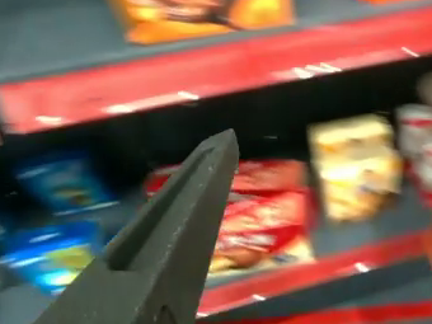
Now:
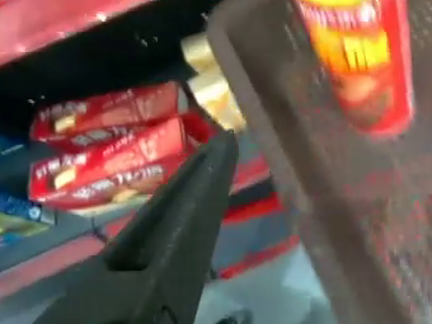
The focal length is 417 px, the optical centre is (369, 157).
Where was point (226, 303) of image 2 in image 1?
out of view
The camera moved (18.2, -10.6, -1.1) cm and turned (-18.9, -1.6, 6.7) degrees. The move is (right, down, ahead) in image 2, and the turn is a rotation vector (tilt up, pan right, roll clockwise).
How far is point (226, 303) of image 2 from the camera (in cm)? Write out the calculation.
Same point in image 1: out of view, so can't triangulate
Depth ≈ 107.3 cm
